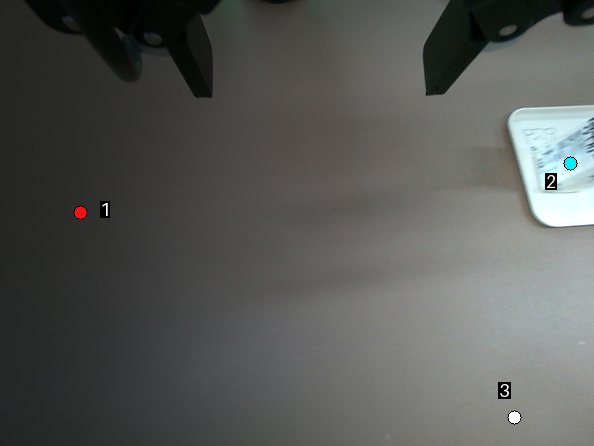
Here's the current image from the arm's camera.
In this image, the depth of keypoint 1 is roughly 539mm.
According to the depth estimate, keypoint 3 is 495mm from the camera.
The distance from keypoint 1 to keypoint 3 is 694mm.
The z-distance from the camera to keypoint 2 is 531mm.
